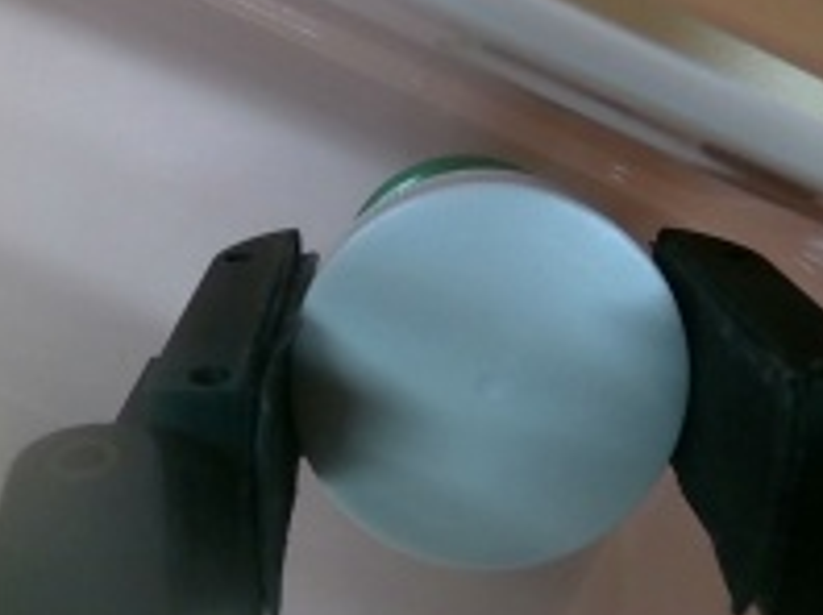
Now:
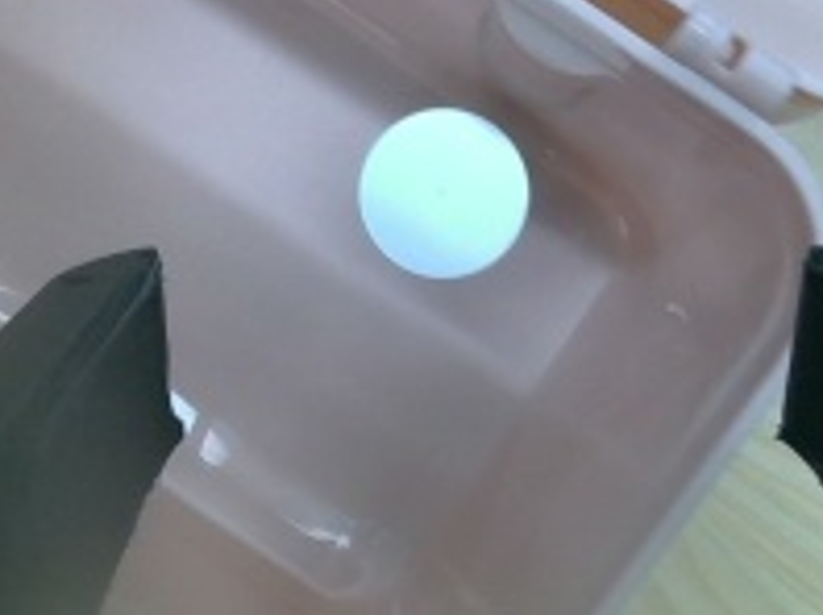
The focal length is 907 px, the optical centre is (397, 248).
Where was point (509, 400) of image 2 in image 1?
hidden
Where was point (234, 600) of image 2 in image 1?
out of view
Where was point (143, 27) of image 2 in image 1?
out of view
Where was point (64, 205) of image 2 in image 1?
out of view
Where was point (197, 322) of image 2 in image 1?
hidden
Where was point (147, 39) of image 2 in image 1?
out of view
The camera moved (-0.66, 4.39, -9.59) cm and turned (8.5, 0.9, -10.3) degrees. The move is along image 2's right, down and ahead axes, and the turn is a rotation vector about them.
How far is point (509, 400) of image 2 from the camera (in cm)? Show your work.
In image 1: hidden, so can't triangulate
Estimated depth ≈ 27.0 cm
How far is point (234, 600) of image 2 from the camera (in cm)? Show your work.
In image 1: out of view, so can't triangulate
Estimated depth ≈ 26.2 cm
